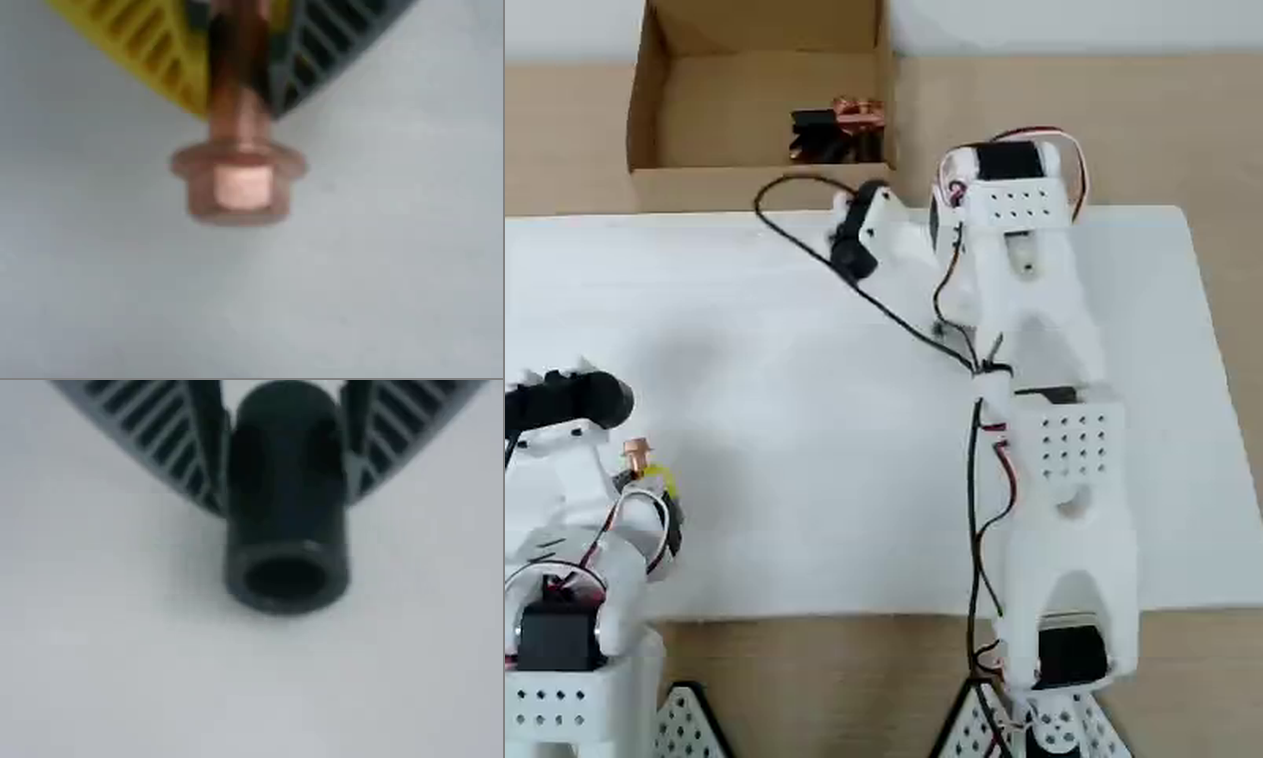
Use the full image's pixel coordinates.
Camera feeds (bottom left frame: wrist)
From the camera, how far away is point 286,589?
135 mm
